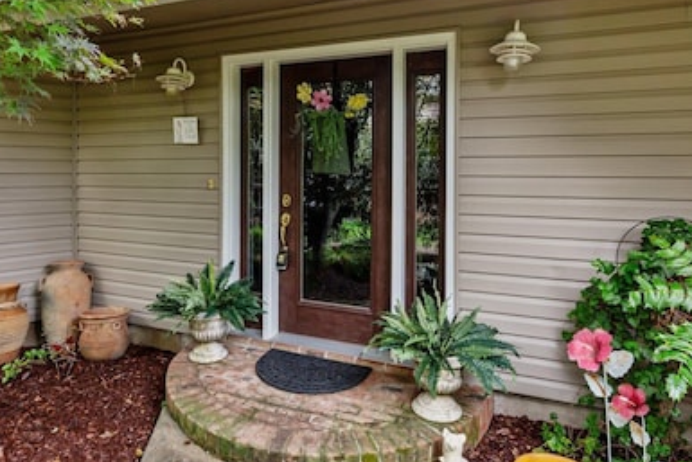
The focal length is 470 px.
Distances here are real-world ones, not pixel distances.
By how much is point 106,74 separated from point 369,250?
2.05m

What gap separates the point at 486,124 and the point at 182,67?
2.40 meters

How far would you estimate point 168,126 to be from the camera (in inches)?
150

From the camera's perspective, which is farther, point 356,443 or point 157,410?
point 157,410

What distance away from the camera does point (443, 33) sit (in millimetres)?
2947

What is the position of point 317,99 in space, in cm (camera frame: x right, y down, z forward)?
(-22, -98, 337)

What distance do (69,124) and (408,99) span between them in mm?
3201

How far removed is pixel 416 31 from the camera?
3.01 m

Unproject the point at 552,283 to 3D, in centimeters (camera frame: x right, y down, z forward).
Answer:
(121, 29, 292)

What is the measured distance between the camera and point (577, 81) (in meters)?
2.73

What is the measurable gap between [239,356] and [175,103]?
211cm

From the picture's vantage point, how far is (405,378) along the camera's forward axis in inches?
122

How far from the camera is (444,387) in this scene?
268 centimetres

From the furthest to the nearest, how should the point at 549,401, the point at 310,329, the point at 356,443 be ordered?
the point at 310,329 > the point at 549,401 > the point at 356,443

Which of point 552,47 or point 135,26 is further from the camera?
point 135,26

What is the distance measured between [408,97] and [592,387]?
194 cm

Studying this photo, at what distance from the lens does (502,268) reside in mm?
3014

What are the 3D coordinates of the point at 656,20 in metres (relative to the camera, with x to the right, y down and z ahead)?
(1.67, -1.15, 2.56)

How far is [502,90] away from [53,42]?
260 centimetres

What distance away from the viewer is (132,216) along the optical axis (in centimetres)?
406

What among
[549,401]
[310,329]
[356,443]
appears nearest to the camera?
[356,443]

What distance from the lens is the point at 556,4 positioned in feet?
8.90
